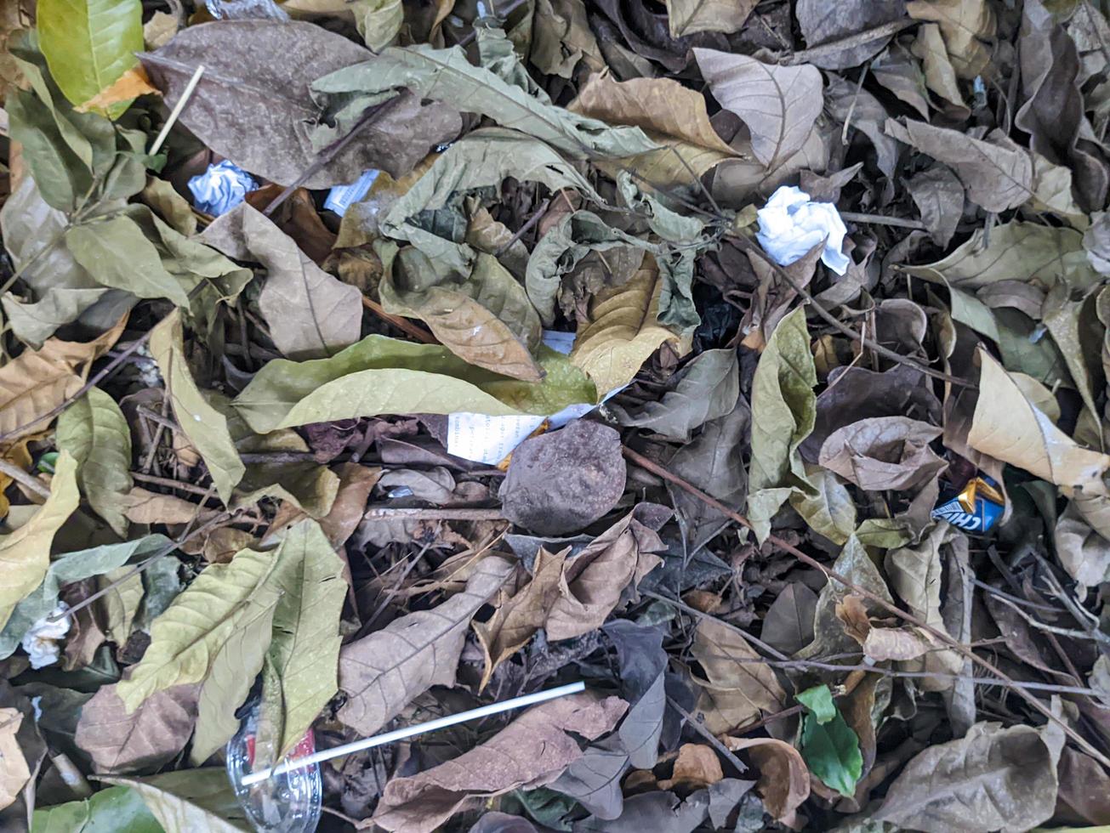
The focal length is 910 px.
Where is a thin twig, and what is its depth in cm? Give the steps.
Position in the image: (843, 325)
Edge pixels: (730, 236), (976, 388)
Apparent span = √((976 - 730)² + (388 - 236)²) = 289 px
Real span ≈ 14.3 cm
Distance = focal length × real span / apparent span = 910 × 14.3 / 289 = 45.0 cm
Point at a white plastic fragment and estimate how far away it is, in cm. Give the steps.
Position in the image: (508, 427)
Edge pixels: (457, 456), (574, 334)
Apparent span = √((574 - 457)² + (456 - 334)²) = 169 px
Real span ≈ 8.6 cm
Distance = focal length × real span / apparent span = 910 × 8.6 / 169 = 46.3 cm
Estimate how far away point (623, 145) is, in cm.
43.0
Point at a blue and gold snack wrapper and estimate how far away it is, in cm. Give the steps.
Position in the image: (972, 506)
Edge pixels: (934, 517), (1004, 495)
Apparent span = √((1004 - 934)² + (517 - 495)²) = 73 px
Real span ≈ 3.9 cm
Distance = focal length × real span / apparent span = 910 × 3.9 / 73 = 48.6 cm
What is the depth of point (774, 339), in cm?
43.8
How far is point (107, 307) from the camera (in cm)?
46.7
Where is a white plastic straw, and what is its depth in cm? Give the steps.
Position in the image: (415, 731)
Edge pixels: (242, 781), (585, 684)
Apparent span = √((585 - 242)² + (781 - 684)²) = 356 px
Real span ≈ 18.8 cm
Distance = focal length × real span / apparent span = 910 × 18.8 / 356 = 48.1 cm
